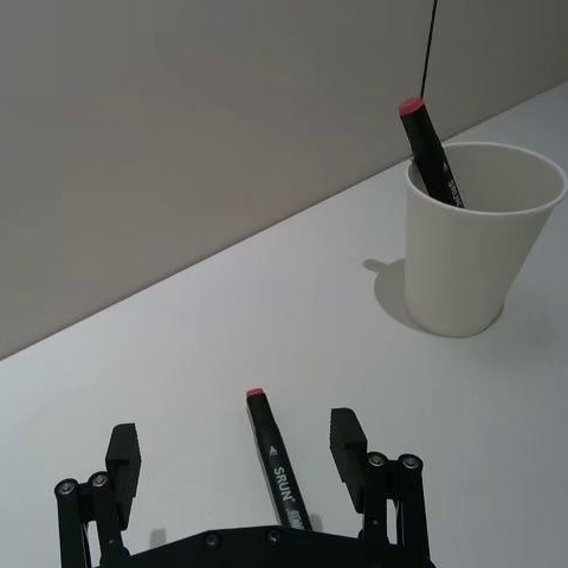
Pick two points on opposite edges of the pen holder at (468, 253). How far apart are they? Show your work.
True size ≈ 12.4 cm
Edge pixels: (485, 328), (487, 144)
Apparent size = √((487 - 485)² + (328 - 144)²) = 184 px
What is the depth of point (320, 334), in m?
0.347
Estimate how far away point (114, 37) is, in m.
0.293
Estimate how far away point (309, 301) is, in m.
0.374
